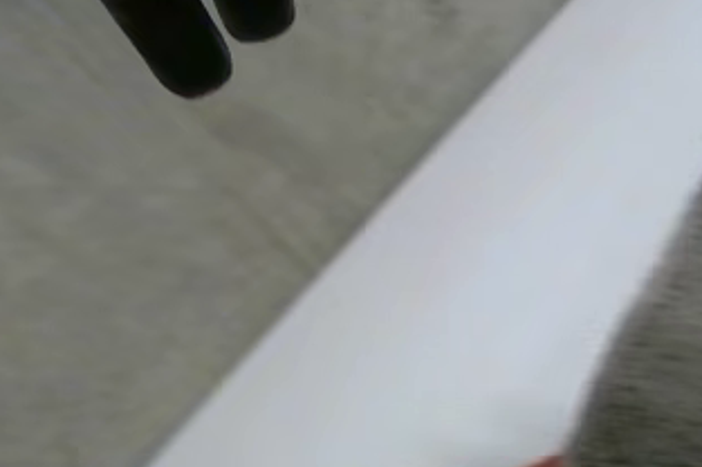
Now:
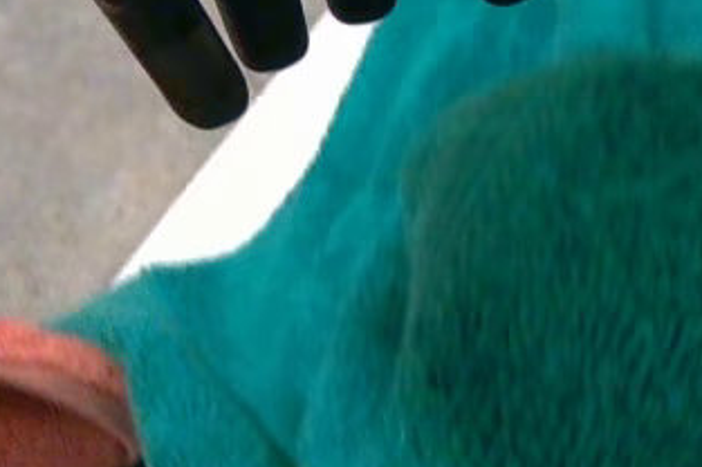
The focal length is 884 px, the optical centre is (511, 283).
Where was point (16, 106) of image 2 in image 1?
[83, 285]
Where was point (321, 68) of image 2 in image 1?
[386, 266]
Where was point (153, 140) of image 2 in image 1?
[208, 322]
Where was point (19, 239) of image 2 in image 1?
[66, 416]
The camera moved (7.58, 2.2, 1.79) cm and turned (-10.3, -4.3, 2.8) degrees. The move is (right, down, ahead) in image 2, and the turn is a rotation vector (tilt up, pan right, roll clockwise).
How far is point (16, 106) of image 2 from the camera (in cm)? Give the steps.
Same point in image 1: (83, 285)
Lens distortion: small
Corrected for the turn = (83, 285) rotated by (10.3, 4.3, -2.8) degrees = (154, 146)
Shift in x = 154 - 16 = 138 px
Pixels from centre = 154 - 511 = -357 px
Depth = (focal length · move right - pixels from centre · move ahead) / shift = (884 · 7.58 - (-357) · 1.79) / 138 = (6700.72 - (-639.03)) / 138 = 7339.75 / 138 = 53.2 cm
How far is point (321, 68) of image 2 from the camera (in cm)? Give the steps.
Same point in image 1: (386, 266)
Lens distortion: small
Corrected for the turn = (386, 266) rotated by (10.3, 4.3, -2.8) degrees = (447, 110)
Shift in x = 447 - 321 = 126 px
Pixels from centre = 447 - 511 = -64 px
Depth = (focal length · move right - pixels from centre · move ahead) / shift = (884 · 7.58 - (-64) · 1.79) / 126 = (6700.72 - (-114.56)) / 126 = 6815.28 / 126 = 54.1 cm
